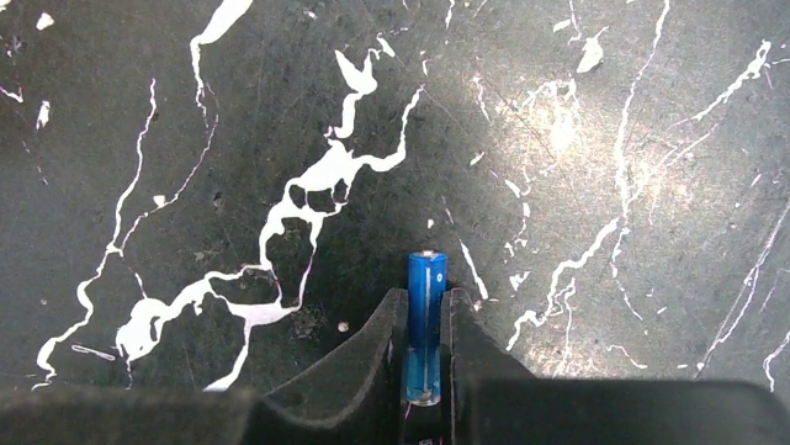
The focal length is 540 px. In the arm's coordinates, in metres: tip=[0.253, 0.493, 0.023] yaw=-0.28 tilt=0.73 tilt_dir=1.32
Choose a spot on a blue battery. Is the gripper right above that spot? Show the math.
Blue battery: pixel (425, 287)
Where the gripper would land: (427, 298)
Offset right in the image ≈ 0.001 m
Offset up in the image ≈ 0.004 m
Image right, in the arm's axes = (cos(yaw), sin(yaw)) = (cos(-0.28), sin(-0.28)) = (0.961, -0.276)
Image up, in the arm's axes = (-sin(yaw), cos(yaw)) = (0.276, 0.961)
Move = offset right * image right + offset up * image up = 0.001 * (0.961, -0.276) + 0.004 * (0.276, 0.961) = (0.002, 0.004) m
Goal = tip + move = (0.253, 0.493) + (0.002, 0.004) = (0.255, 0.497) m
Distance to move = sqrt(0.002^2 + 0.004^2) = 0.004 m
Lined up (within 0.02 m)? 0.004 < 0.02, so yes
